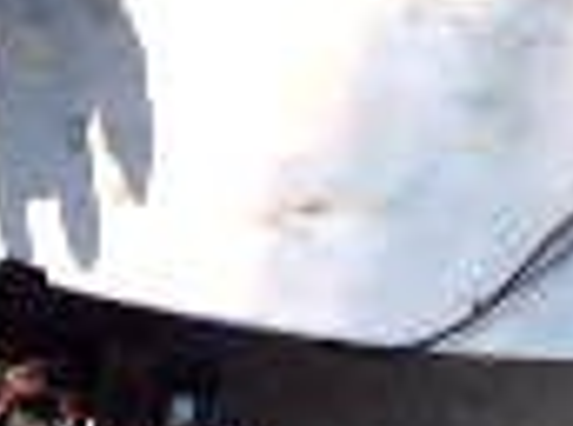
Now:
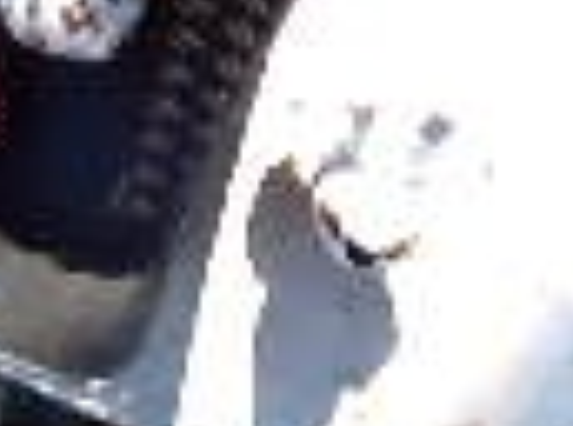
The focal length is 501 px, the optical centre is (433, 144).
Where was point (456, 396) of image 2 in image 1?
[277, 159]
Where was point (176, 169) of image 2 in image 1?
out of view
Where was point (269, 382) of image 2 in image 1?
out of view
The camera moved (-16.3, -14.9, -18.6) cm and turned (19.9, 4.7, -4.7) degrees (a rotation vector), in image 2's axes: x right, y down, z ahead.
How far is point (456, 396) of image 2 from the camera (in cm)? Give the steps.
Same point in image 1: (277, 159)
Lens distortion: too large to triangulate
Depth by eye: about 47.8 cm
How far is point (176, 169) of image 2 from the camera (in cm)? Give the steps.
Same point in image 1: out of view, so can't triangulate
Depth by eye: about 34.9 cm
